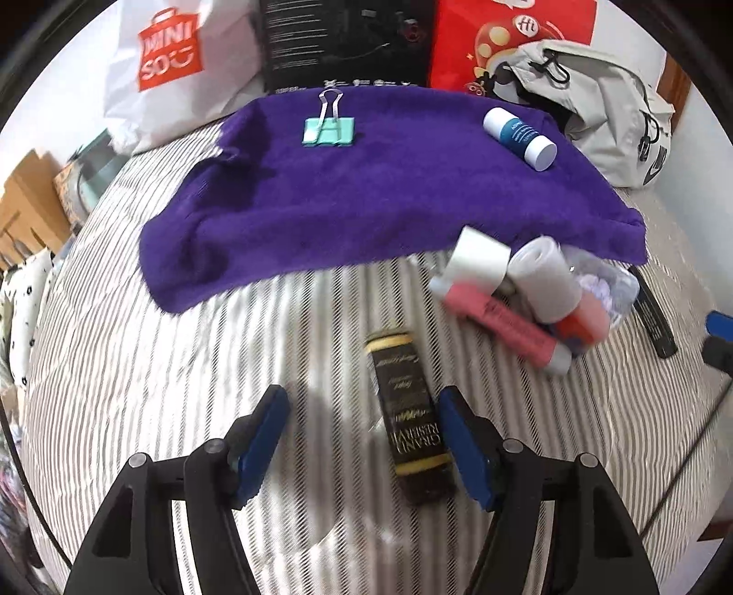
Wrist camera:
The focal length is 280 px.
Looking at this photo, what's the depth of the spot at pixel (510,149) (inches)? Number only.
8.5
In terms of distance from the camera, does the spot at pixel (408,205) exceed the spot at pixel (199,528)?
Yes
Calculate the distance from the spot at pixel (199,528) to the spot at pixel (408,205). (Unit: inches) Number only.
5.7
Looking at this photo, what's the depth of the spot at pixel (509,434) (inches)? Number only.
4.4
